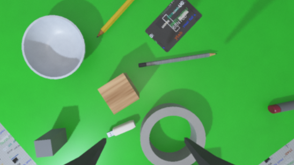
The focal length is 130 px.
Straight-line distance, the block at pixel (119, 92) to the bowl at pixel (53, 47): 14 centimetres.
From where the picture was taken, the pencil at pixel (175, 59) is about 22 centimetres away.
Measured from the camera, point (22, 83) is 22 centimetres away.
In this photo, of the plug at pixel (122, 129) and the block at pixel (119, 92), the one closer to the camera is the block.
Seen from the camera, the bowl at pixel (53, 47) lies at a depth of 21 centimetres.
